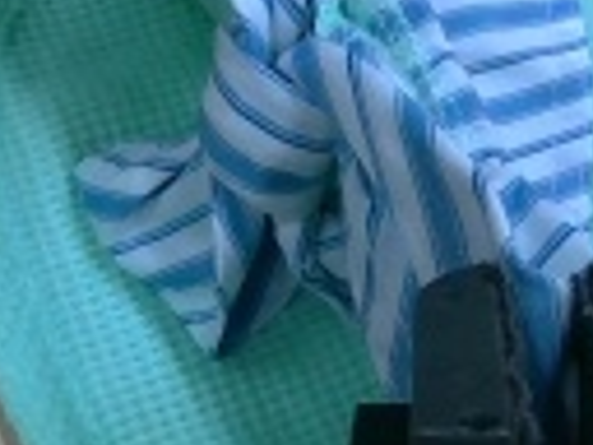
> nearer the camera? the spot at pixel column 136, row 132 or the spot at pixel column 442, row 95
spot at pixel column 442, row 95
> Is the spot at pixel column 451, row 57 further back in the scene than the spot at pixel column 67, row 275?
nope
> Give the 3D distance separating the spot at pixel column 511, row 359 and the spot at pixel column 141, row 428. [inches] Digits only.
3.5
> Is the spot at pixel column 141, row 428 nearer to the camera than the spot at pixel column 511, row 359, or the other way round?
spot at pixel column 511, row 359
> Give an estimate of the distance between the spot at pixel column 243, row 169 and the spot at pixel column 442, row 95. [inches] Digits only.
1.0
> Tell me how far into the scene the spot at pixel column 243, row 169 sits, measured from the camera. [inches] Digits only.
4.5
